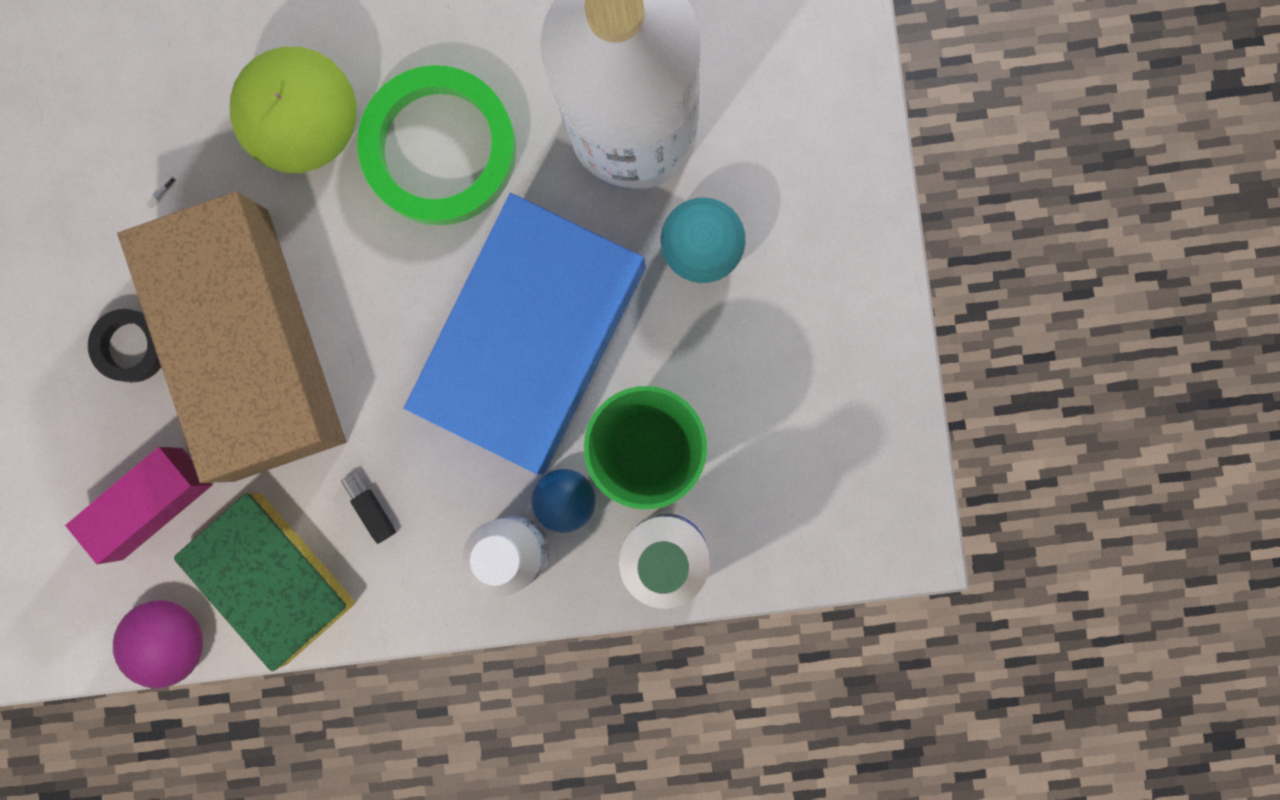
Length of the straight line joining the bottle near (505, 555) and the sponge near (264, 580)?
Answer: About 18.6 centimeters
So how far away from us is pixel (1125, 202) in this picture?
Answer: About 177.4 centimeters
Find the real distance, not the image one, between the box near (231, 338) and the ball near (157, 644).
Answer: About 20.5 centimeters
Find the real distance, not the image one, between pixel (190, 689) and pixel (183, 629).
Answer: About 68.6 centimeters
